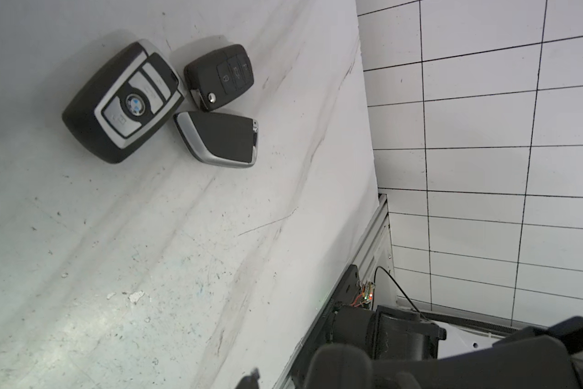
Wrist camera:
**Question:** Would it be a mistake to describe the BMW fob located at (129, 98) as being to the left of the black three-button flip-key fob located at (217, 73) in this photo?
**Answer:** no

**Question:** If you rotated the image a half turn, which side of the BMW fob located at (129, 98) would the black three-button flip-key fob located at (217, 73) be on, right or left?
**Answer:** left

